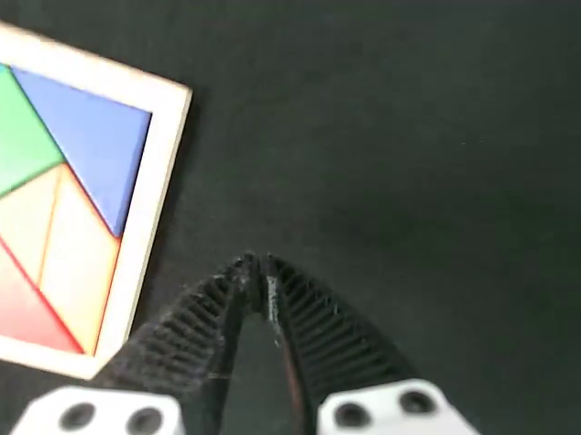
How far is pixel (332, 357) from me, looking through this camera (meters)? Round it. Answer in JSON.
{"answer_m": 0.09}
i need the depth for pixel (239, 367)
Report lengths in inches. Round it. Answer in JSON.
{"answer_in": 7}
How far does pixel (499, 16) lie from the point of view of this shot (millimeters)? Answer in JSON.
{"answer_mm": 148}
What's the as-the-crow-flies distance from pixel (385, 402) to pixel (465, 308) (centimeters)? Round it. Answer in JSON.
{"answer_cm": 11}
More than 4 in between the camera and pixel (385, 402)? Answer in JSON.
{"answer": false}
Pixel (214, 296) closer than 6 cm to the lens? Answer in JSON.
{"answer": false}
